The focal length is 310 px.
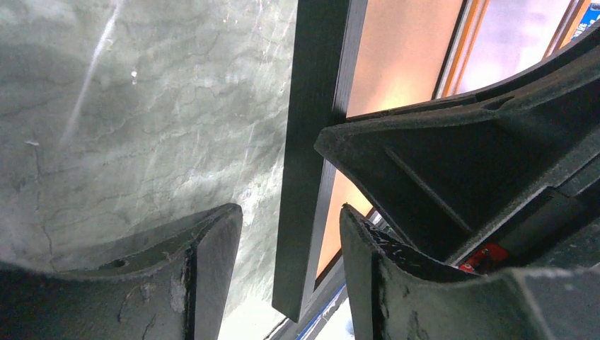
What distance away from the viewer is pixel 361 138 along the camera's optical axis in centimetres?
13.6

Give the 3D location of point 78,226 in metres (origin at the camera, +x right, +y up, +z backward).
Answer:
(-0.064, -0.016, -0.087)

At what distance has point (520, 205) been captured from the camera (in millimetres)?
95

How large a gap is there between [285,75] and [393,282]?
11.2cm

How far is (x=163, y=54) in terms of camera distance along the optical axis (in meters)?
0.09

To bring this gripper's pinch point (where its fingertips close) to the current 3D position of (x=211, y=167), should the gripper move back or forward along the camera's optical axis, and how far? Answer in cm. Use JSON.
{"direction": "back", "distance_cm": 2.3}

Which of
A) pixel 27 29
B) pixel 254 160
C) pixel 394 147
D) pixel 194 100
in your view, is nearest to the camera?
pixel 27 29

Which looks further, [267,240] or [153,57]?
[267,240]

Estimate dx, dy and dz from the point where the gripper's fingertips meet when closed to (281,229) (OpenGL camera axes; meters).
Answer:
(-0.006, -0.020, -0.051)

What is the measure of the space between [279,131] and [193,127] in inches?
2.29

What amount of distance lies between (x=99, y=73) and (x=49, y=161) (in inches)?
0.99

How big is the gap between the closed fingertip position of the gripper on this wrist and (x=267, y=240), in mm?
54

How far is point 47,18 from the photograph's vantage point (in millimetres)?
65

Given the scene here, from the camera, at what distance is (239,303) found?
0.19 metres

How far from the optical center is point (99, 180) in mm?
88

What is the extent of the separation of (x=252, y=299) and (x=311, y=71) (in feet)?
0.51

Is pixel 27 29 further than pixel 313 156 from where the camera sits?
No

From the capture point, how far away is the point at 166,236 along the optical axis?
0.390ft

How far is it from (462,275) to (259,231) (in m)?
0.13

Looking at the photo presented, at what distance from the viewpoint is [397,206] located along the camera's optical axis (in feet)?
0.45

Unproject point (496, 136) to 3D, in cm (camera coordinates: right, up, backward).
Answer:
(6.9, 1.2, -10.5)

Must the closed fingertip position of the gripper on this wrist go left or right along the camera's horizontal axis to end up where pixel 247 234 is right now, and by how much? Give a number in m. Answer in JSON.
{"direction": "left", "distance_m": 0.023}

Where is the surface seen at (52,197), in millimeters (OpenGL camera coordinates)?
(-64, -7, -79)

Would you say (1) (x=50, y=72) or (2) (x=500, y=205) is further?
(2) (x=500, y=205)

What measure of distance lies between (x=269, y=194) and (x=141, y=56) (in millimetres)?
105

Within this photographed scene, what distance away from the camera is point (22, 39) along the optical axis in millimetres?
63

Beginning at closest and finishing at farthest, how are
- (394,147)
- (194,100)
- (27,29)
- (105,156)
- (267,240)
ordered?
(27,29), (105,156), (194,100), (394,147), (267,240)
